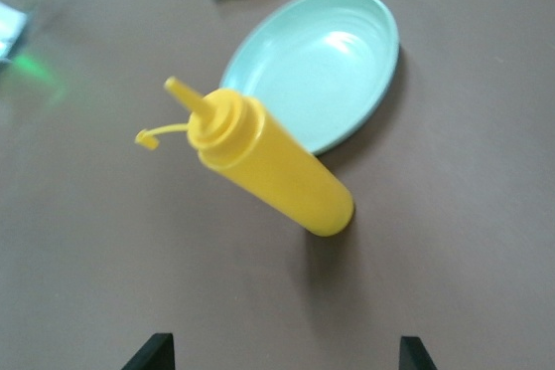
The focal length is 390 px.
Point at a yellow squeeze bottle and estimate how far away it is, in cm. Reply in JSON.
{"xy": [232, 132], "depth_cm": 19.7}
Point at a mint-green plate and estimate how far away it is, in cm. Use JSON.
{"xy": [319, 61], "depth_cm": 39.2}
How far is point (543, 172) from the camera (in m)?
0.261
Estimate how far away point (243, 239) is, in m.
0.362
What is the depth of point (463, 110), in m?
0.306
